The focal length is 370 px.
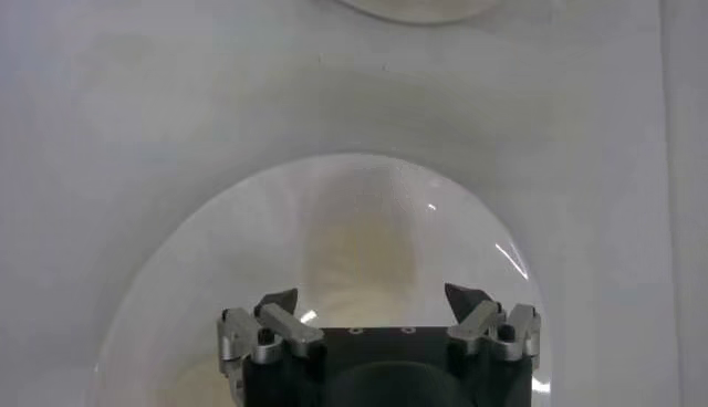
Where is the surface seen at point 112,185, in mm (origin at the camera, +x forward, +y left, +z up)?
(223, 151, 15)

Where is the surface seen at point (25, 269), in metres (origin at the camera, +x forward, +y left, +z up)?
(0.208, 0.191, -0.034)

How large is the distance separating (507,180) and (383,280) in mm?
140

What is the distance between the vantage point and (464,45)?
30.3 centimetres

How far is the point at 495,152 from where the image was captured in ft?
1.00

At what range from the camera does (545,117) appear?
32.4 cm

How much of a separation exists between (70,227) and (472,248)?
26.3 cm

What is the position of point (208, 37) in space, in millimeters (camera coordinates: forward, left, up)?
(245, 100, 117)

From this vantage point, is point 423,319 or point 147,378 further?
point 423,319

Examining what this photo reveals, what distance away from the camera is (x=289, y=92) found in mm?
259

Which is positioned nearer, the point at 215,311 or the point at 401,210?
the point at 215,311

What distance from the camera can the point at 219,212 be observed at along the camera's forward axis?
216mm

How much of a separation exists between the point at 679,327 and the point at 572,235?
0.536 feet

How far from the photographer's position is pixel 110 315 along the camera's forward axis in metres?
0.22

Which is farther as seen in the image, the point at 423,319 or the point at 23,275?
the point at 423,319

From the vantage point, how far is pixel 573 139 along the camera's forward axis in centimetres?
33.2

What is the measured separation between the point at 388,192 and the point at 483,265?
0.09 m

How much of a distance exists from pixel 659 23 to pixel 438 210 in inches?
13.40

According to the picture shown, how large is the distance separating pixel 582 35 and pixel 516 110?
4.41 inches

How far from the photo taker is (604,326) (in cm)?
33.2

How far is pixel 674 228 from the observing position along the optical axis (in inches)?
14.33
